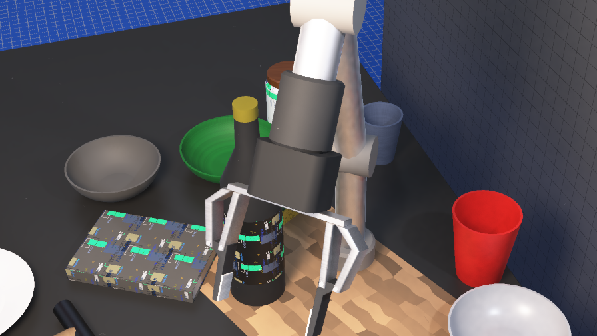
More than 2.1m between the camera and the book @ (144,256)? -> no
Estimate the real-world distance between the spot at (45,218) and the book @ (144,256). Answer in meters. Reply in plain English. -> 0.20m
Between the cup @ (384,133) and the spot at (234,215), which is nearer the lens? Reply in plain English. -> The spot at (234,215) is closer.
